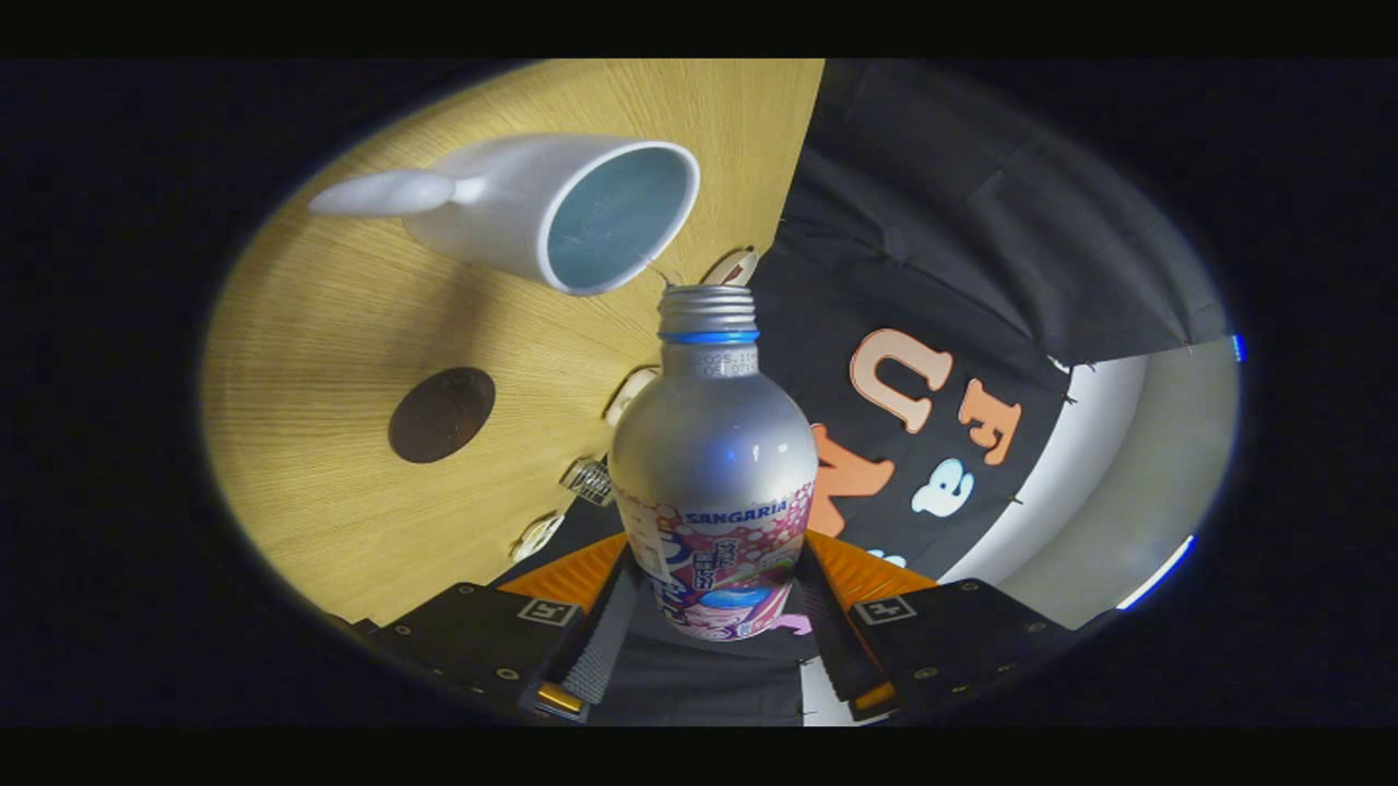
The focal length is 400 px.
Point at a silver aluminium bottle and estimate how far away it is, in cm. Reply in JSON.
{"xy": [711, 459], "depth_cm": 8.6}
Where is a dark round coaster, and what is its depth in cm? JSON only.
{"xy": [441, 414], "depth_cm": 24.8}
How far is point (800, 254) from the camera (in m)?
1.033
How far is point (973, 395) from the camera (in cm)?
102.7
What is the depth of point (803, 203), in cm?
95.1
